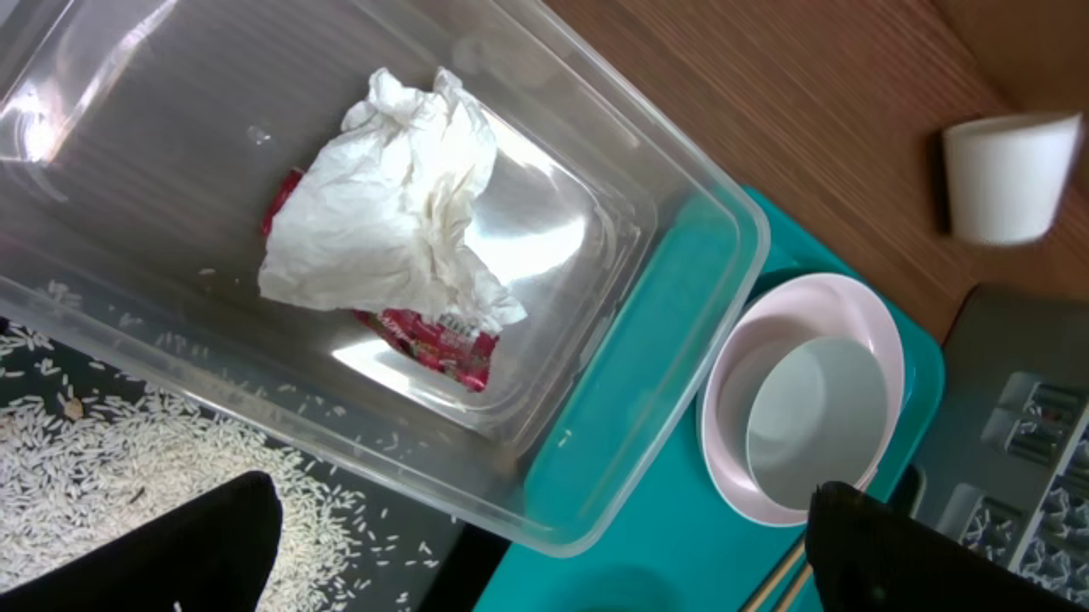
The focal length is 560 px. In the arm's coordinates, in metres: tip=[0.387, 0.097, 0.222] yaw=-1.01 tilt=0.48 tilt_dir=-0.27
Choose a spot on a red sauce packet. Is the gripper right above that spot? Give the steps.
Red sauce packet: at (451, 347)
Where the gripper would land: (406, 324)
Offset right in the image ≈ 0.023 m
Offset up in the image ≈ -0.014 m
Image right, in the arm's axes = (cos(yaw), sin(yaw)) = (cos(-1.01), sin(-1.01)) = (0.532, -0.847)
Image up, in the arm's axes = (-sin(yaw), cos(yaw)) = (0.847, 0.532)
Move = offset right × image right + offset up × image up = 0.023 × (0.532, -0.847) + (-0.014) × (0.847, 0.532) = (0.000, -0.027) m
New position = tip + move = (0.387, 0.097) + (0.000, -0.027) = (0.387, 0.070) m
Length of the move = √(0.000² + (-0.027)²) = 0.027 m
Lined up (within 0.02 m)? 0.027 ≥ 0.02, so no
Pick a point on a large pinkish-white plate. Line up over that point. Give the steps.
Large pinkish-white plate: at (822, 305)
Where the gripper would land: (406, 324)
Offset right in the image ≈ 0.296 m
Offset up in the image ≈ -0.006 m, ignoring height (the point only appears above the landing spot because of the viewpoint)
Image right, in the arm's axes = (cos(yaw), sin(yaw)) = (cos(-1.01), sin(-1.01)) = (0.532, -0.847)
Image up, in the arm's axes = (-sin(yaw), cos(yaw)) = (0.847, 0.532)
Move = offset right × image right + offset up × image up = 0.296 × (0.532, -0.847) + (-0.006) × (0.847, 0.532) = (0.152, -0.254) m
New position = tip + move = (0.387, 0.097) + (0.152, -0.254) = (0.539, -0.157) m
Length of the move = √(0.152² + (-0.254)²) = 0.296 m
Lined up already (within 0.02 m)? 0.296 ≥ 0.02, so no
